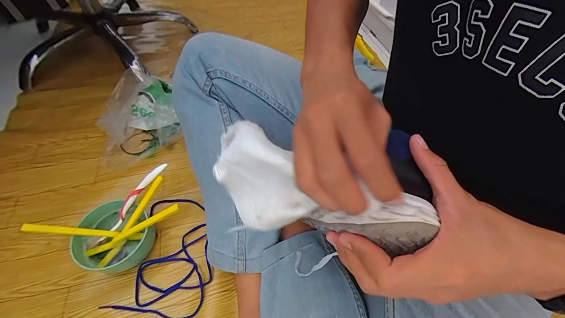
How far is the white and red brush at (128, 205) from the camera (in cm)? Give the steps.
Edge pixels: (160, 165), (97, 243)
True span across the view ≈ 16.6 cm
Apparent span = sqrt((160 - 97)^2 + (243 - 165)^2) = 100 px
Focal length ≈ 250 px
Depth = focal length * true span / apparent span = 250 * 16.6 / 100 = 41.5 cm
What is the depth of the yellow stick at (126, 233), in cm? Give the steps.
Edge pixels: (87, 256), (178, 207)
True span across the view ≈ 16.6 cm
Apparent span = sqrt((178 - 87)^2 + (256 - 207)^2) = 103 px
Depth = focal length * true span / apparent span = 250 * 16.6 / 103 = 40.3 cm
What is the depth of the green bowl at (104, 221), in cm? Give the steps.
Edge pixels: (72, 236), (156, 236)
True span across the view ≈ 14.1 cm
Apparent span = 156 - 72 = 84 px
Depth = focal length * true span / apparent span = 250 * 14.1 / 84 = 42.0 cm
